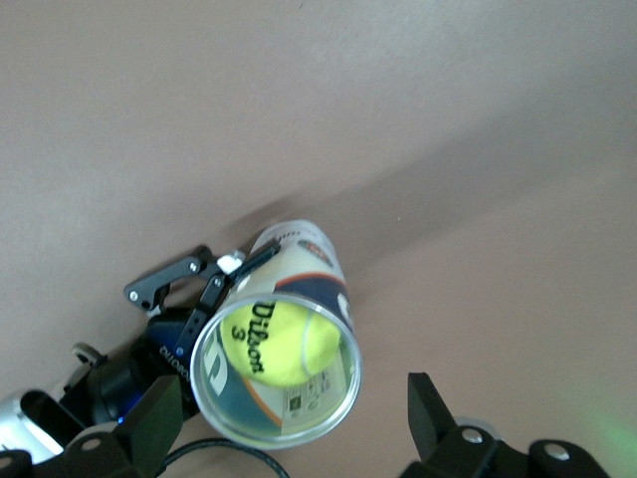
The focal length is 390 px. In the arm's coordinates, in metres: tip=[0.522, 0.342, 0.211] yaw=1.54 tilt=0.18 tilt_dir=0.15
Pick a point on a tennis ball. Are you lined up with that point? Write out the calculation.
Tennis ball: pixel (280, 343)
Where the gripper would land: (296, 336)
Error right in the image ≈ -0.009 m
Error up in the image ≈ -0.003 m
Image right, in the arm's axes = (cos(yaw), sin(yaw)) = (cos(1.54), sin(1.54)) = (0.031, 1.000)
Image up, in the arm's axes = (-sin(yaw), cos(yaw)) = (-1.000, 0.031)
Move = error right * image right + error up * image up = -0.009 * (0.031, 1.000) + (-0.003) * (-1.000, 0.031) = (0.003, -0.009) m
New position = tip + move = (0.522, 0.342) + (0.003, -0.009) = (0.525, 0.333) m
Distance to move = sqrt(0.003^2 + (-0.009)^2) = 0.009 m
Lined up (within 0.02 m)? 0.009 < 0.02, so yes
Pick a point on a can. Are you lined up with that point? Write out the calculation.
Can: pixel (264, 417)
Where the gripper would land: (296, 336)
Error right in the image ≈ -0.019 m
Error up in the image ≈ -0.051 m
Image right, in the arm's axes = (cos(yaw), sin(yaw)) = (cos(1.54), sin(1.54)) = (0.031, 1.000)
Image up, in the arm's axes = (-sin(yaw), cos(yaw)) = (-1.000, 0.031)
Move = error right * image right + error up * image up = -0.019 * (0.031, 1.000) + (-0.051) * (-1.000, 0.031) = (0.050, -0.021) m
New position = tip + move = (0.522, 0.342) + (0.050, -0.021) = (0.572, 0.321) m
Distance to move = sqrt(0.050^2 + (-0.021)^2) = 0.054 m
Lined up (within 0.02 m)? 0.054 >= 0.02, so no
